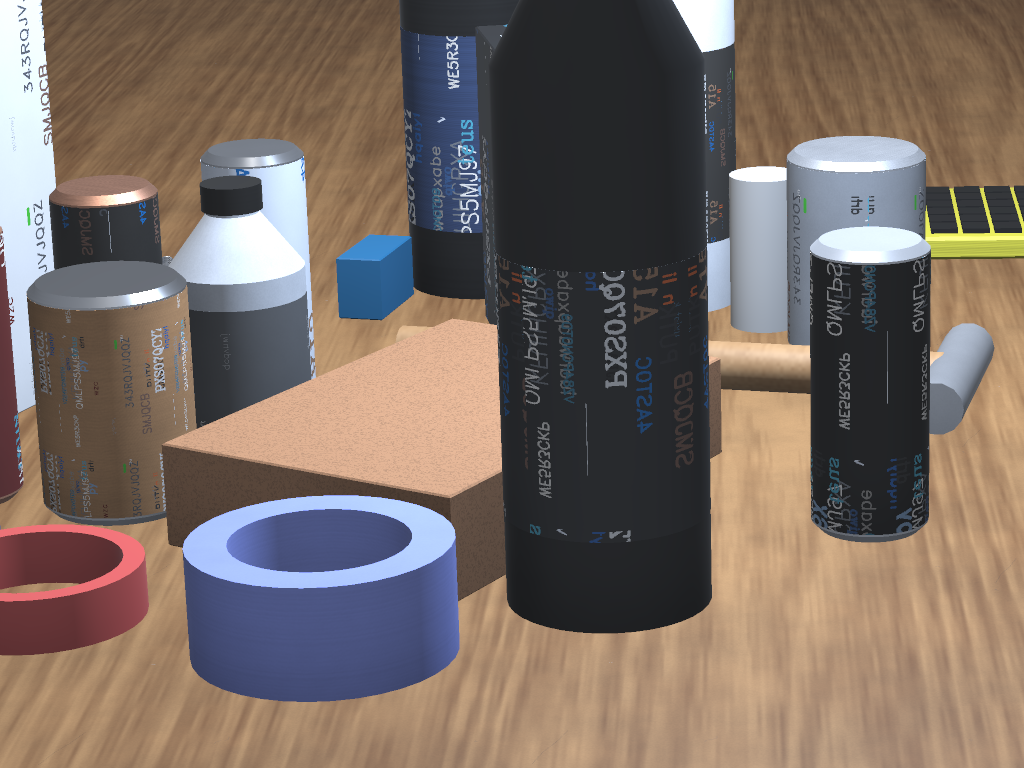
(1) From the camera, how far is the cylinder at (758, 249), in centimetres?
Solution: 167 cm
(2) I need to know which of the point at (14, 72) and the can at (870, 383) is farther from the camera.
Solution: the point at (14, 72)
(3) Say the depth of the point at (365, 748). In centimetres, please.
Solution: 115 cm
(4) Estimate the true distance between the can at (870, 383) and the cylinder at (758, 249). In centimetres, please.
Solution: 35 cm
